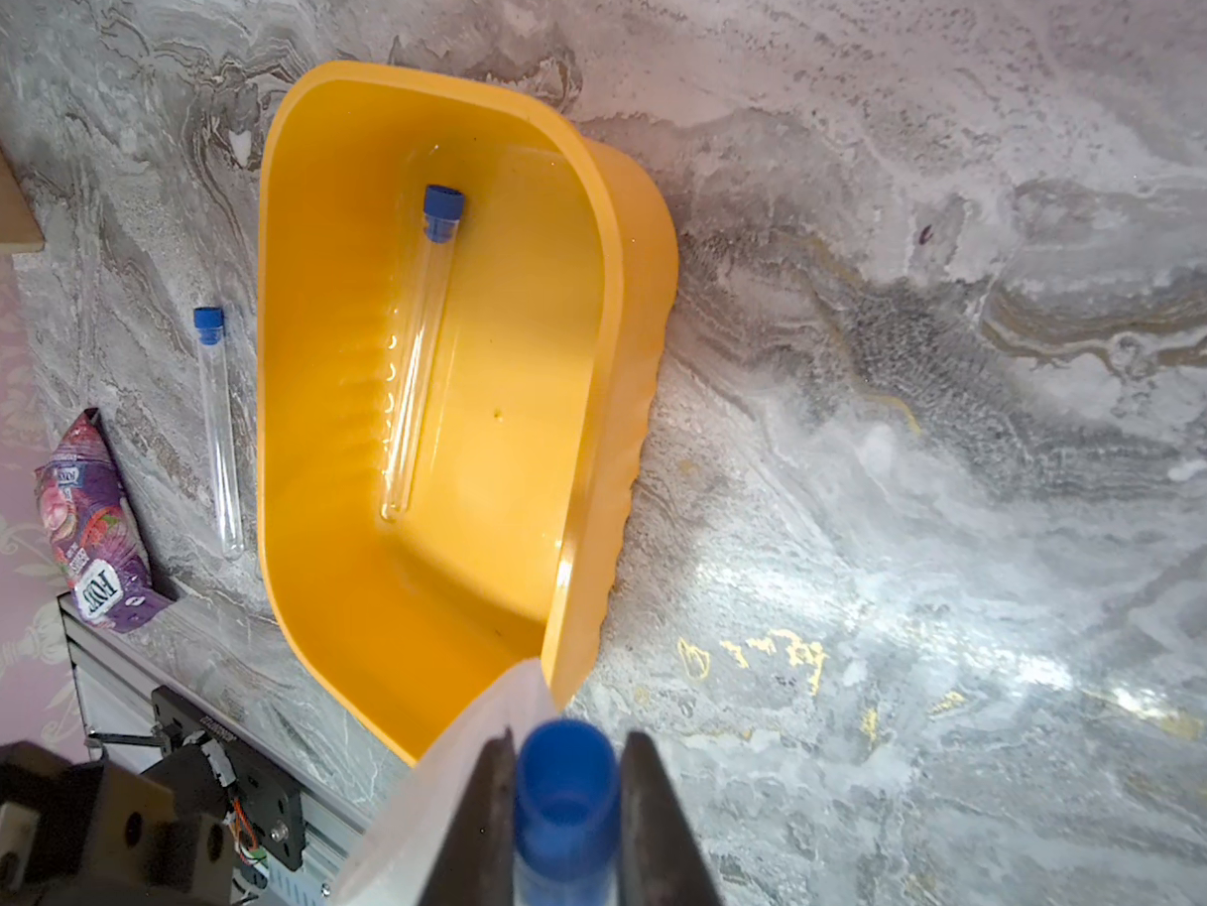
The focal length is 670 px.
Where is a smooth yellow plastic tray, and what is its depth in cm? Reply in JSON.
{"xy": [461, 589], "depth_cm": 33.0}
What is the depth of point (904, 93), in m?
0.189
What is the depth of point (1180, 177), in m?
0.160
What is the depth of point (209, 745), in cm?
52.4
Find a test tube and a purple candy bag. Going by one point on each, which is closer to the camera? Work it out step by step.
Test tube: at (428, 284), depth: about 29.6 cm
Purple candy bag: at (77, 482), depth: about 53.4 cm
Compare the depths: 29.6 < 53.4
Answer: test tube
